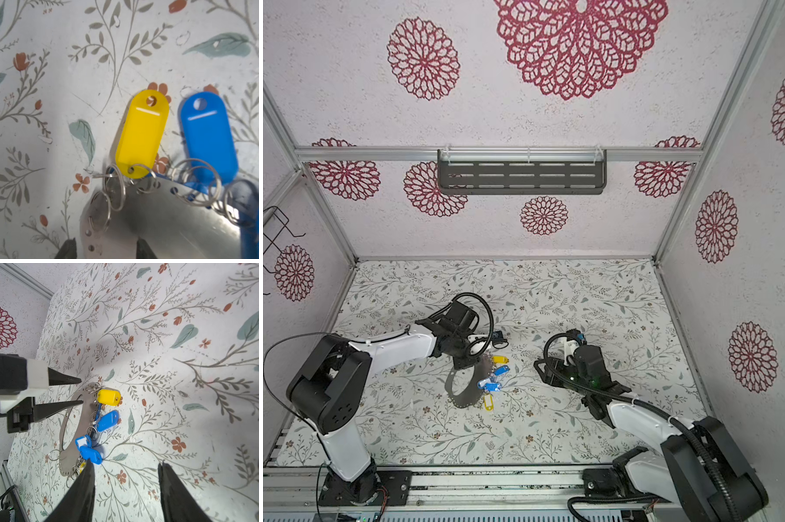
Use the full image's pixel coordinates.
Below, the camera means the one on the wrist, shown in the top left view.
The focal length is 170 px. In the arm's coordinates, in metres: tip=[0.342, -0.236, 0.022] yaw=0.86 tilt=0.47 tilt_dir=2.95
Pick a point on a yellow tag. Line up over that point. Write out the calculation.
Yellow tag: pixel (140, 134)
Spot straight below the gripper: (110, 233)
Offset right in the image ≈ 0.018 m
Offset up in the image ≈ 0.058 m
Image right, in the arm's axes = (cos(yaw), sin(yaw)) = (cos(0.86), sin(0.86)) = (0.652, 0.758)
Image up, in the arm's axes = (-sin(yaw), cos(yaw)) = (-0.758, 0.652)
Move = offset right · image right + offset up · image up = 0.018 · (0.652, 0.758) + 0.058 · (-0.758, 0.652) = (-0.032, 0.051) m
Target = tip + move = (0.342, -0.236) + (-0.032, 0.051) = (0.310, -0.185) m
Length of the move = √((-0.032)² + 0.051²) = 0.060 m
Lined up before the move (within 0.02 m)? 0.060 ≥ 0.02, so no
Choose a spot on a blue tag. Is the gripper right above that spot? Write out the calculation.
Blue tag: pixel (207, 137)
Spot straight below the gripper: (110, 233)
Offset right in the image ≈ 0.054 m
Offset up in the image ≈ 0.056 m
Image right, in the arm's axes = (cos(yaw), sin(yaw)) = (cos(0.86), sin(0.86)) = (0.652, 0.758)
Image up, in the arm's axes = (-sin(yaw), cos(yaw)) = (-0.758, 0.652)
Move = offset right · image right + offset up · image up = 0.054 · (0.652, 0.758) + 0.056 · (-0.758, 0.652) = (-0.007, 0.077) m
Target = tip + move = (0.342, -0.236) + (-0.007, 0.077) = (0.335, -0.159) m
Length of the move = √((-0.007)² + 0.077²) = 0.077 m
Lined up (within 0.02 m)? 0.077 ≥ 0.02, so no
